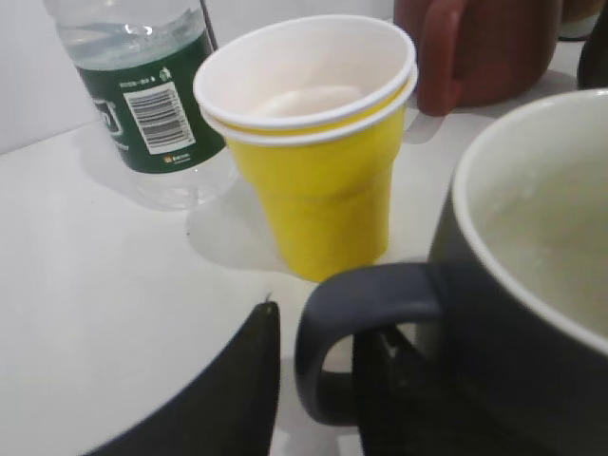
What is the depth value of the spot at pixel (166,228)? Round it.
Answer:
The spot at pixel (166,228) sits about 0.23 metres away.
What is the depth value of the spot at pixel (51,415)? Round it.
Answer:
The spot at pixel (51,415) sits about 0.16 metres away.
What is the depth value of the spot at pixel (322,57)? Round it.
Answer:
The spot at pixel (322,57) sits about 0.18 metres away.
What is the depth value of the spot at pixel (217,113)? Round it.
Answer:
The spot at pixel (217,113) sits about 0.13 metres away.
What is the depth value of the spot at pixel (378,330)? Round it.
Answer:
The spot at pixel (378,330) sits about 0.10 metres away.
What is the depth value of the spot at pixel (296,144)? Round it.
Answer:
The spot at pixel (296,144) sits about 0.13 metres away.
